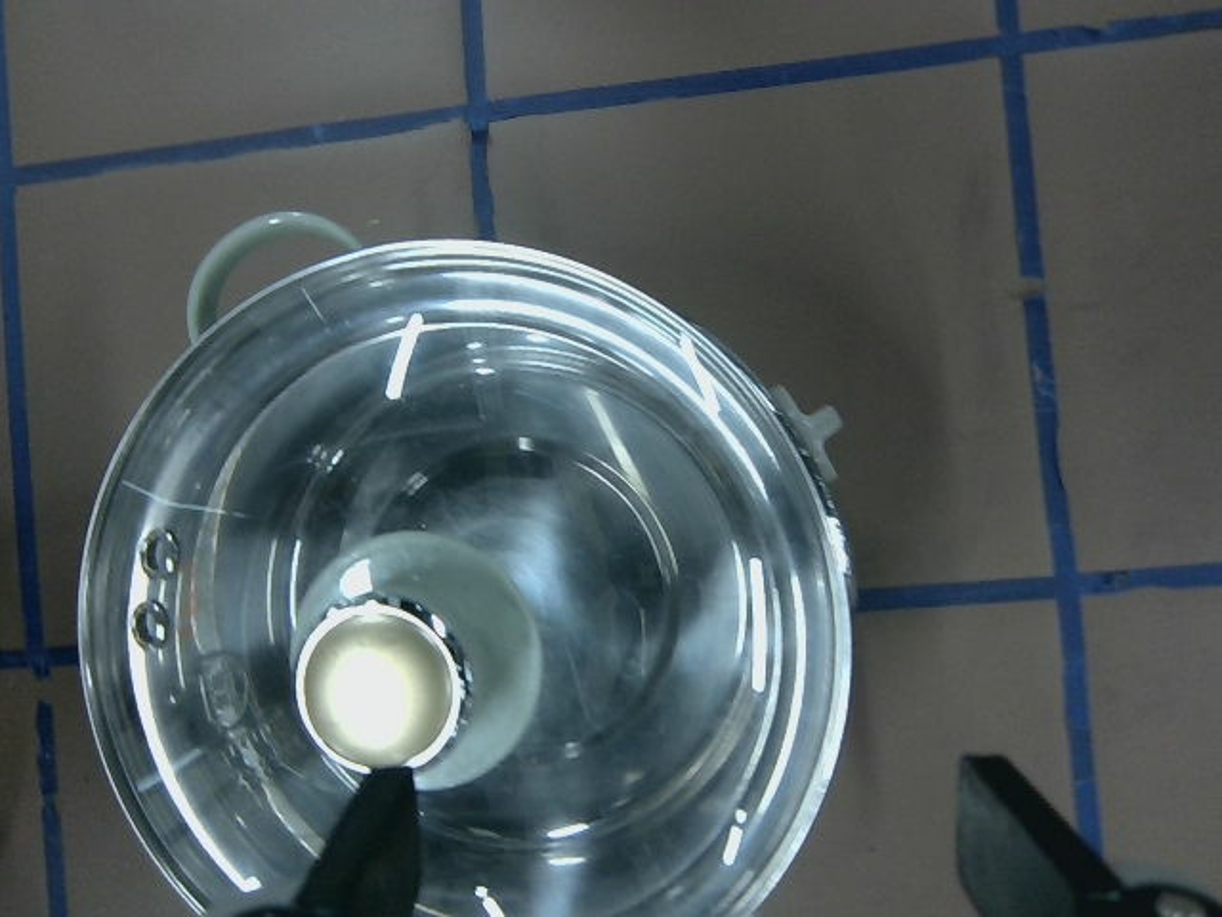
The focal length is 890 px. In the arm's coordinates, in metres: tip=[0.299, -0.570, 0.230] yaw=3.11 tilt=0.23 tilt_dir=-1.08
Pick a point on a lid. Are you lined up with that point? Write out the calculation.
Lid: pixel (455, 516)
Where the gripper would land: (702, 650)
Error right in the image ≈ -0.098 m
Error up in the image ≈ 0.052 m
Image right, in the arm's axes = (cos(yaw), sin(yaw)) = (cos(3.11), sin(3.11)) = (-1.000, 0.032)
Image up, in the arm's axes = (-sin(yaw), cos(yaw)) = (-0.032, -1.000)
Move = error right × image right + error up × image up = -0.098 × (-1.000, 0.032) + 0.052 × (-0.032, -1.000) = (0.096, -0.055) m
Target = tip + move = (0.299, -0.570) + (0.096, -0.055) = (0.395, -0.625) m
Length of the move = √(0.096² + (-0.055)²) = 0.111 m
Lined up (within 0.02 m)? 0.111 ≥ 0.02, so no
